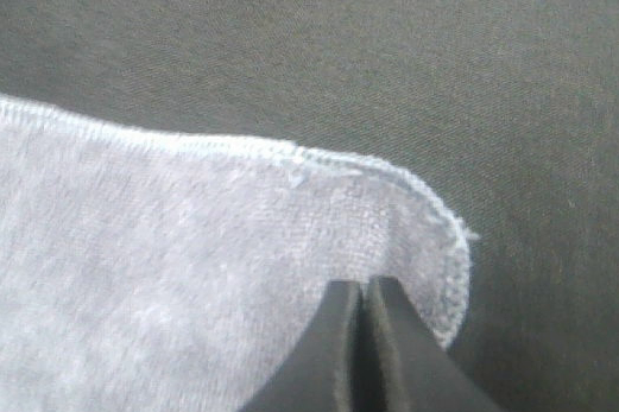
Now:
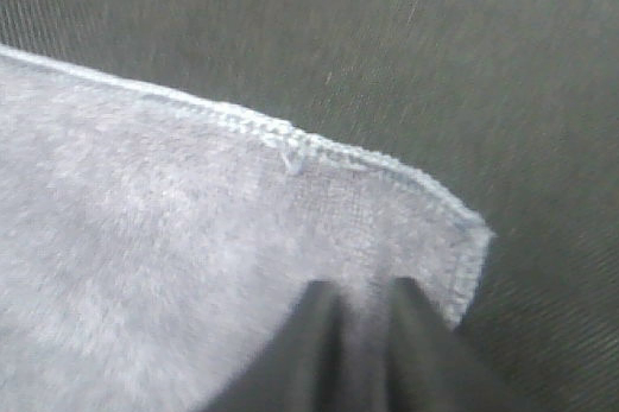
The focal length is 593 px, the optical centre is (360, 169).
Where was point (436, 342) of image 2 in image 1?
on the gripper
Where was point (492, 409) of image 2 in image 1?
on the gripper
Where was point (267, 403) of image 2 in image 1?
on the gripper
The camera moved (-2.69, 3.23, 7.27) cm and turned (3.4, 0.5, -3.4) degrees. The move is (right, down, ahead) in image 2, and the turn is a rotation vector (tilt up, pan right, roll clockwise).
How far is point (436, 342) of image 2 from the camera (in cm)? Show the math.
In image 1: it moves with the camera, so can't triangulate
Estimated depth: about 9.1 cm
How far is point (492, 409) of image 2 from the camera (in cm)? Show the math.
In image 1: it moves with the camera, so can't triangulate
Estimated depth: about 7.3 cm
